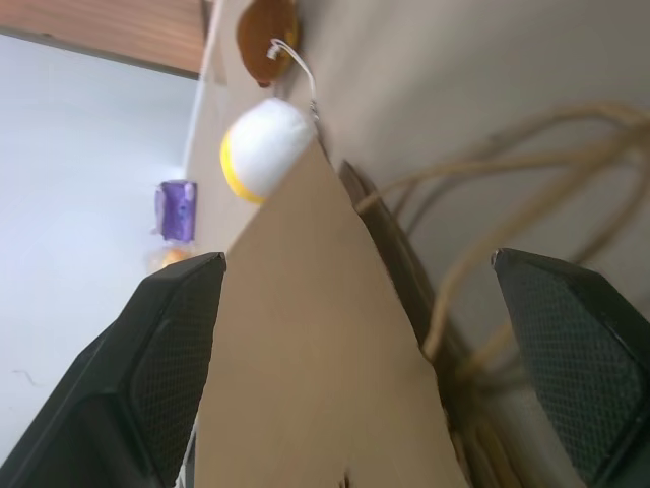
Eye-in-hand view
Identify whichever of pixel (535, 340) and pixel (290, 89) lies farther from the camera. pixel (290, 89)
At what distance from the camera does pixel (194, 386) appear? 7.7 cm
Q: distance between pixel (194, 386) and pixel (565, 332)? 7.0 cm
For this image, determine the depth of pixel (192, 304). 7.6 cm
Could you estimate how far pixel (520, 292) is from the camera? 8.8 cm
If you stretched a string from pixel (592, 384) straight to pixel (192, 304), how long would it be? 7.2 cm
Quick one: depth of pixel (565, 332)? 7.2 cm
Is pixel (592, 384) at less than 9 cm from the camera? yes
